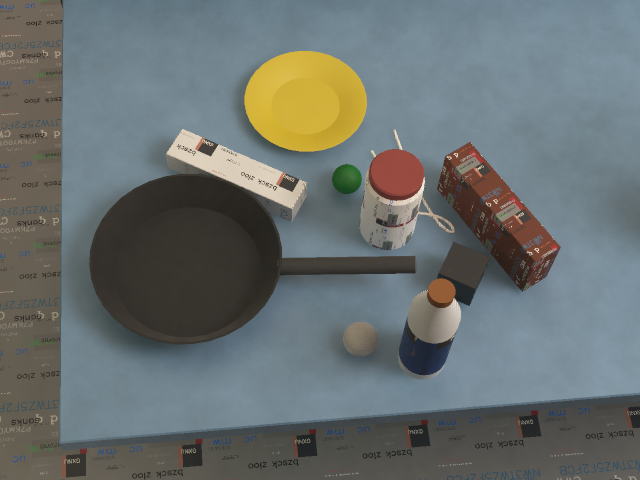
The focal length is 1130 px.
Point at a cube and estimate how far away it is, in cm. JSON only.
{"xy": [464, 271], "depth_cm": 140.6}
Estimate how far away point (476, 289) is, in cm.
142.8
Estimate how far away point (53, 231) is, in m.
2.229
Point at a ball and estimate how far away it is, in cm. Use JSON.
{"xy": [360, 339], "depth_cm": 136.7}
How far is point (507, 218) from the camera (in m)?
1.405
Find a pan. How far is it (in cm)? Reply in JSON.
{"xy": [199, 259], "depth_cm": 145.2}
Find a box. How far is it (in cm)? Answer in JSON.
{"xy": [497, 217], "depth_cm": 140.5}
